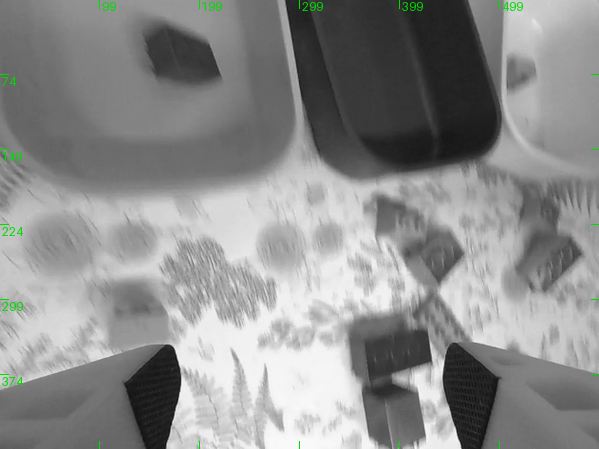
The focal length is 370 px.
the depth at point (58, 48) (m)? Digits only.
0.246
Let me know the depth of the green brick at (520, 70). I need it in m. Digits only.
0.397
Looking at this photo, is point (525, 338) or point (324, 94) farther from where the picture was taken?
point (525, 338)
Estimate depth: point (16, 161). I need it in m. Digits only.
0.231
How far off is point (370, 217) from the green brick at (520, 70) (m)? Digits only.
0.252
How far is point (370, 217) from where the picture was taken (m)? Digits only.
0.325
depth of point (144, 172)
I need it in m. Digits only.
0.255
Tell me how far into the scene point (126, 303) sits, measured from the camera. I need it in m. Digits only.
0.241
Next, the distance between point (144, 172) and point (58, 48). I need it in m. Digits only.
0.098
